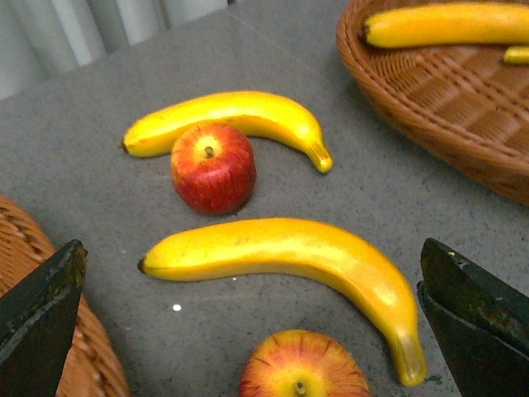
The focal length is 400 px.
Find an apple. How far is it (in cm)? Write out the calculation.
Location: (295, 362)
Edge pixels: (247, 362), (355, 362)
Span in pixels = 355 - 247 = 108 px
Actual span ≈ 5.3 cm
Distance = focal length * actual span / span in pixels = 400 * 5.3 / 108 = 19.6 cm
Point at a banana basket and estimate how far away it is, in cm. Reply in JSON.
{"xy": [454, 97], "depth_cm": 38.1}
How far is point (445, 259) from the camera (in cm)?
8.7
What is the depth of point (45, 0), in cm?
48.2
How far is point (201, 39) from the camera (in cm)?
53.9
